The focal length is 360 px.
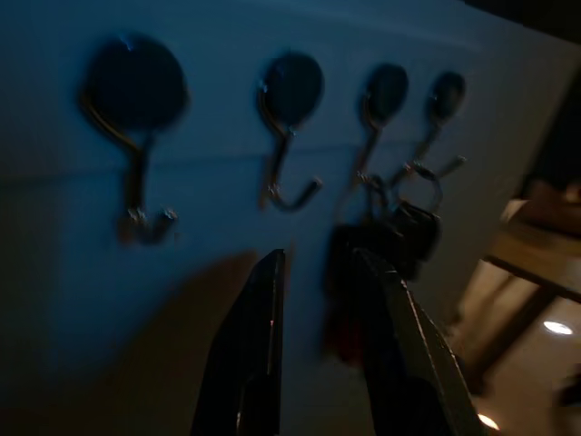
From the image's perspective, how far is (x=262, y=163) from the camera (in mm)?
107

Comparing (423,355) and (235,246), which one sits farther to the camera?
(235,246)

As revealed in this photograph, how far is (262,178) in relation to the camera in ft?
0.35

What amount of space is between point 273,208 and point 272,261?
0.070 ft

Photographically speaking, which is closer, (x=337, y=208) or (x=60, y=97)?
(x=60, y=97)

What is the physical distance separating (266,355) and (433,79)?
12.6 cm

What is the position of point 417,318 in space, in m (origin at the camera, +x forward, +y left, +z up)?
(0.080, -0.028, -0.022)

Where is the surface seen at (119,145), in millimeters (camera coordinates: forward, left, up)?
(75, 36, 15)

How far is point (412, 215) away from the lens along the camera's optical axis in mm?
159

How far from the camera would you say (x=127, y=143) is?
7.5 cm

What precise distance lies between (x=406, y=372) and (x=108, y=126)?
0.07m

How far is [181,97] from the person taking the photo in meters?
0.08

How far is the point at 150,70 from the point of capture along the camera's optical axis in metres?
0.07

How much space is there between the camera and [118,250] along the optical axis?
0.292ft

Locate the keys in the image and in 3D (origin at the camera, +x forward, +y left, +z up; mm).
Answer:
(390,245), at (145, -40, -11)

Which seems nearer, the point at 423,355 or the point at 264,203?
the point at 423,355

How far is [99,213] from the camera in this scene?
8.1 centimetres
